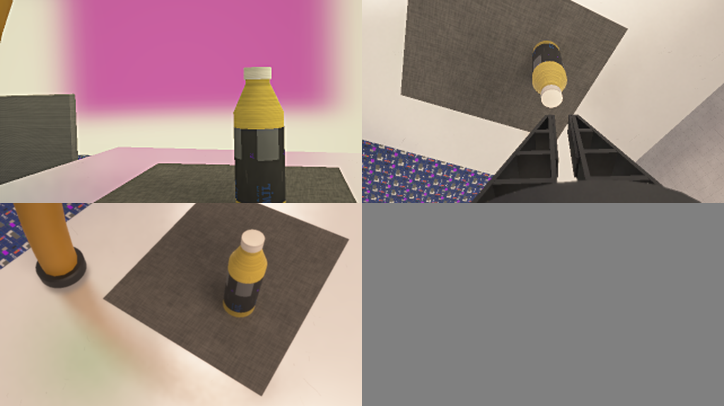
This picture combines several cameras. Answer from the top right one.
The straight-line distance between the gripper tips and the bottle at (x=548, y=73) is 203 mm.
